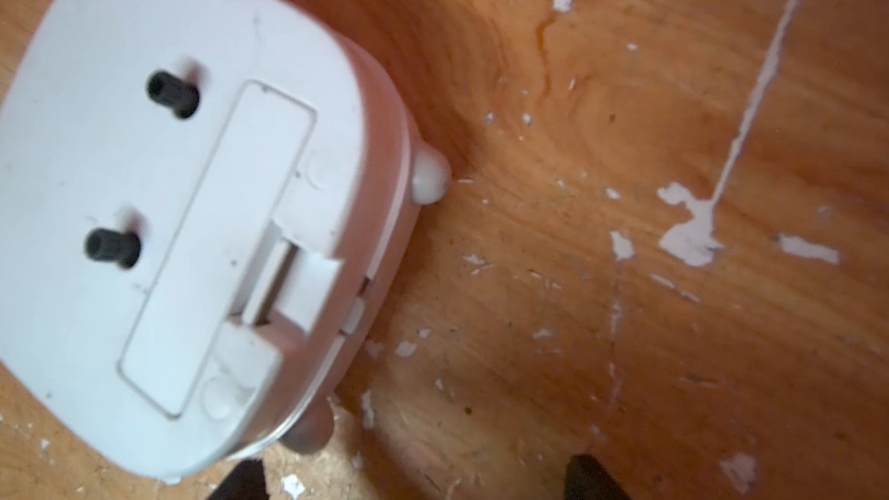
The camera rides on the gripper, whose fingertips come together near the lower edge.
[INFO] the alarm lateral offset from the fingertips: Left by 4.6 cm
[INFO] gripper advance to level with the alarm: 1.7 cm
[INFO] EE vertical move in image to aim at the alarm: Up
